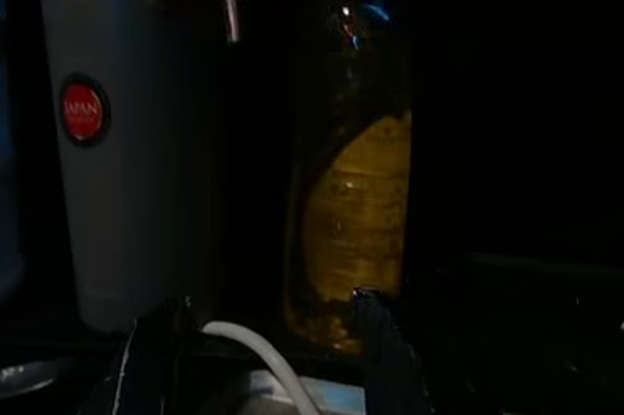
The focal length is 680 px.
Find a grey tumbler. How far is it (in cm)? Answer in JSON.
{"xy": [135, 41], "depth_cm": 40.6}
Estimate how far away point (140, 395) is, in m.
0.080
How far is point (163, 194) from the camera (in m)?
0.434
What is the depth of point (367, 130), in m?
0.424
